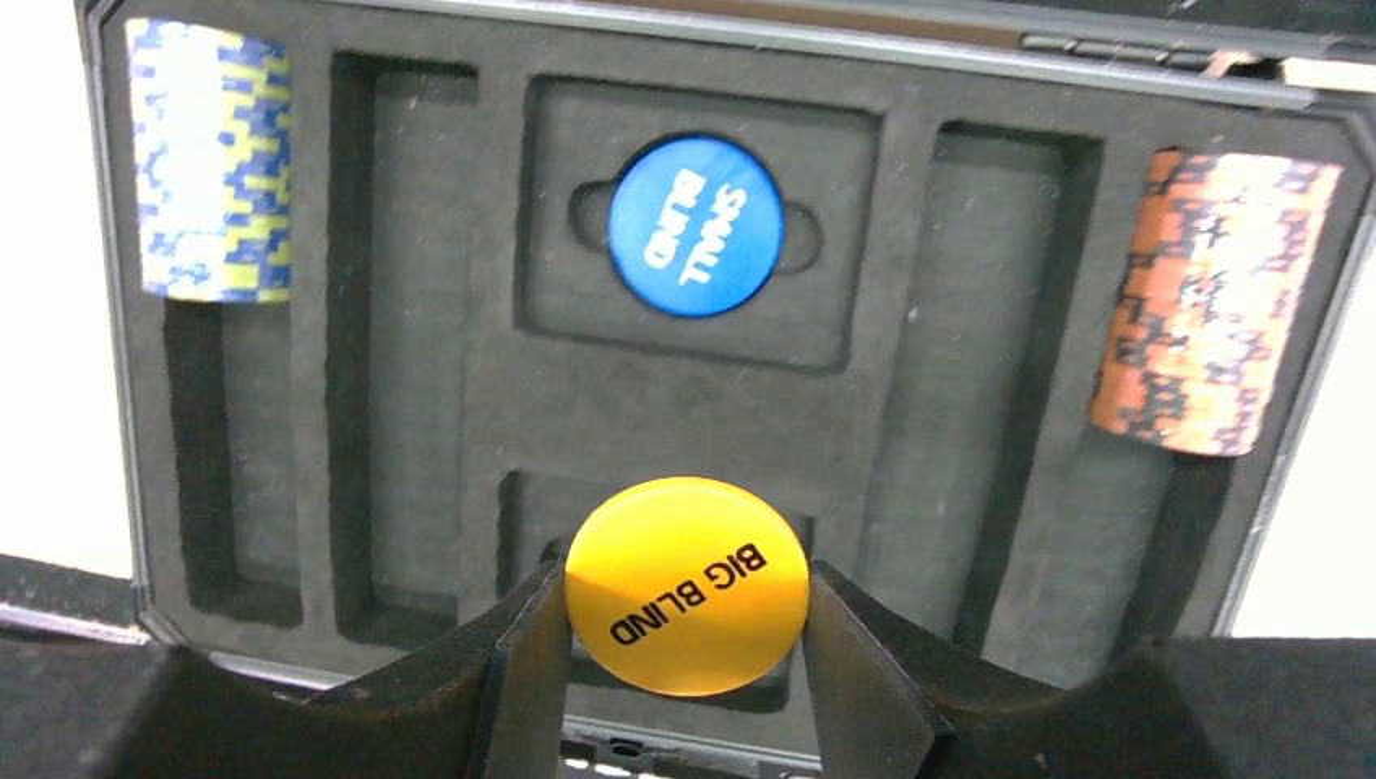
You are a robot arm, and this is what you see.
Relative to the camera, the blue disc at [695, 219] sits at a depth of one hundred ninety-eight millimetres.
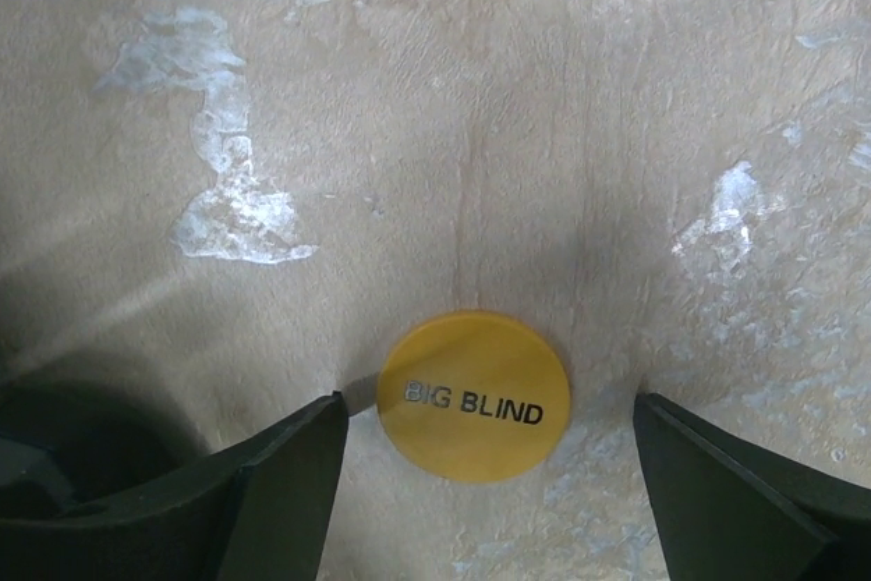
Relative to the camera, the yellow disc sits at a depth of one hundred forty-nine millimetres.
